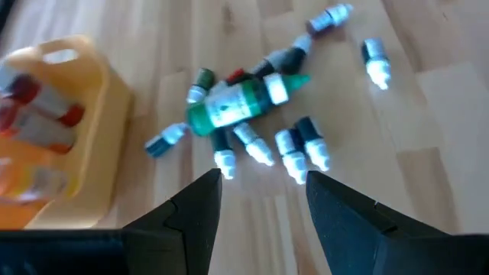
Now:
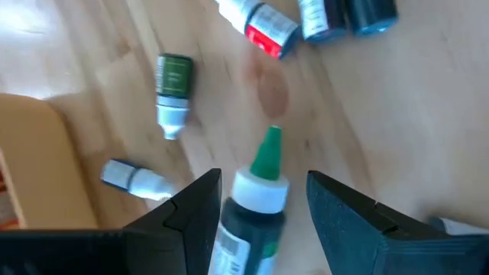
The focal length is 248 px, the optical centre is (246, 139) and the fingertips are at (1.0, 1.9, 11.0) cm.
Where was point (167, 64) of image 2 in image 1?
[203, 71]
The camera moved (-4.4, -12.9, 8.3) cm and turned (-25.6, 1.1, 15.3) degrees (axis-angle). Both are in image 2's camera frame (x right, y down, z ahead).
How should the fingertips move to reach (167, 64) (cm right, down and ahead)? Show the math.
Match in image 1: (203, 71)
Lens distortion: small
With the camera's turn undone = (203, 71) rotated by (25.6, -1.1, -15.3) degrees = (148, -54)
Parallax in y = -54 - 64 = -118 px
Pixels from centre = -54 - 139 = -193 px
Depth = (focal length * move down - pixels from centre * move ahead) / parallax = (248 * (-12.9) - (-193) * 8.3) / (-118) = (-3199.2 - (-1601.9)) / (-118) = -1597.3 / (-118) = 13.5 cm
Right of the camera = (x - centre x) * depth / focal length = (167 - 246) * 13.5 / 248 = -4.3 cm
Down from the camera = (y - centre y) * depth / focal length = (64 - 139) * 13.5 / 248 = -4.1 cm
From the fingertips = (right, down, depth) - fingertips = (-4.3, -4.1, 13.5) - (1.0, 1.9, 11.0) = (-5.3, -6.0, 2.5) cm
Between the fingers? no
